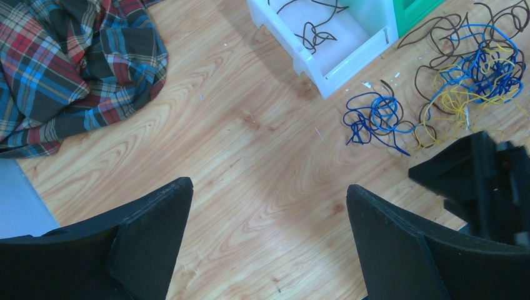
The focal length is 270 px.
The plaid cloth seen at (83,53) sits 0.369 m from the gripper's fingertips.
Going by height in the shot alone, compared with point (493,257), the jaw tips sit higher.
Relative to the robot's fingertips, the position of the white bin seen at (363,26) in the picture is higher.
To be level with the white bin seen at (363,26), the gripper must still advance 0.285 m.
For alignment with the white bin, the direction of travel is right.
